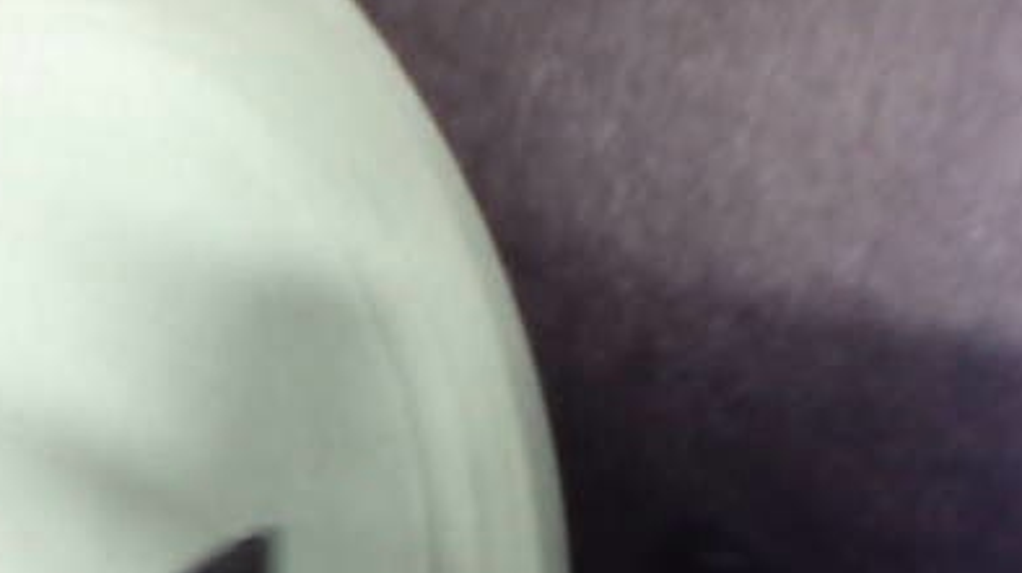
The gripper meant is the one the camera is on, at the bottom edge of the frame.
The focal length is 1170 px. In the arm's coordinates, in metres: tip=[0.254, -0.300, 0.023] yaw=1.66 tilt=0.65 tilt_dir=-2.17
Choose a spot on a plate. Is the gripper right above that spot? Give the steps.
Plate: at (63, 252)
Going straight down, the gripper lands at: (495, 559)
Gap right in the picture ≈ -0.071 m
Gap up in the picture ≈ 0.039 m
Picture right, in the arm's axes = (cos(yaw), sin(yaw)) = (cos(1.66), sin(1.66)) = (-0.089, 0.996)
Picture up, in the arm's axes = (-sin(yaw), cos(yaw)) = (-0.996, -0.089)
Move = gap right × picture right + gap up × picture up = -0.071 × (-0.089, 0.996) + 0.039 × (-0.996, -0.089) = (-0.033, -0.074) m
Target = tip + move = (0.254, -0.300) + (-0.033, -0.074) = (0.221, -0.374) m
Length of the move = √((-0.033)² + (-0.074)²) = 0.081 m
Lined up (within 0.02 m)? 0.081 ≥ 0.02, so no
